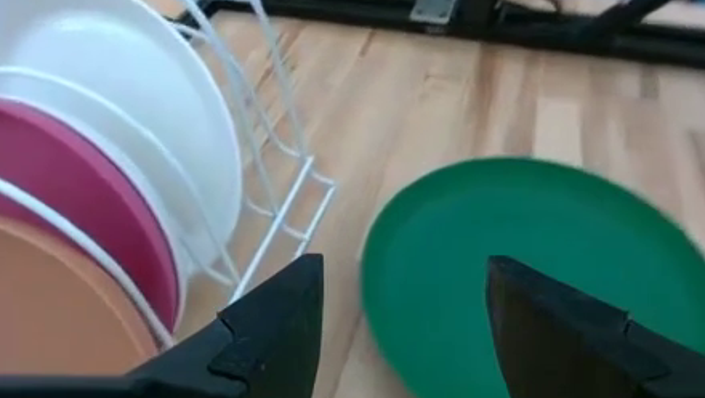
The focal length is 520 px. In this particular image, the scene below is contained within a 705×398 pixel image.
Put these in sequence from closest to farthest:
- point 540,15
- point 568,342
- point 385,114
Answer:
point 568,342
point 385,114
point 540,15

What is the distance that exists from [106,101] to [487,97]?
414mm

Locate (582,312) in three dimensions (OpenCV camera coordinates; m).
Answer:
(0.034, 0.017, 0.077)

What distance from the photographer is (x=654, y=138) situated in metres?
0.53

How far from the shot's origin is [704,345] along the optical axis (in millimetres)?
342

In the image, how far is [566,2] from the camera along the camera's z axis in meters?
0.72

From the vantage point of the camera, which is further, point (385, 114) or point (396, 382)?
point (385, 114)

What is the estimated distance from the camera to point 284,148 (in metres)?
0.52

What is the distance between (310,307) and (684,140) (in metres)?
0.56

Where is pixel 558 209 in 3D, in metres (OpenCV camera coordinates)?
(0.177, 0.009, 0.443)

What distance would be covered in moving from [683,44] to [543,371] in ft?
2.28

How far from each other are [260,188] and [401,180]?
0.438 feet

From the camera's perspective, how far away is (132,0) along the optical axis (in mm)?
320

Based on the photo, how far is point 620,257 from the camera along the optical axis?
408 mm

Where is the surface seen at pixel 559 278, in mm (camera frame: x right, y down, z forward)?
(160, 61, 399)

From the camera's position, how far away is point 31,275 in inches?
10.66

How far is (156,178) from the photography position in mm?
323

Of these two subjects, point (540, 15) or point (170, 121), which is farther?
point (540, 15)

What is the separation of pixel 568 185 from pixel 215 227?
0.984 ft

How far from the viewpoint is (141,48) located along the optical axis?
32.9 centimetres

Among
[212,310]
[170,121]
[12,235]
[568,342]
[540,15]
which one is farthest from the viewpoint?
[540,15]

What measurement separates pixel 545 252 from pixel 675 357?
1.223 feet

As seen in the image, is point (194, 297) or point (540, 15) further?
point (540, 15)
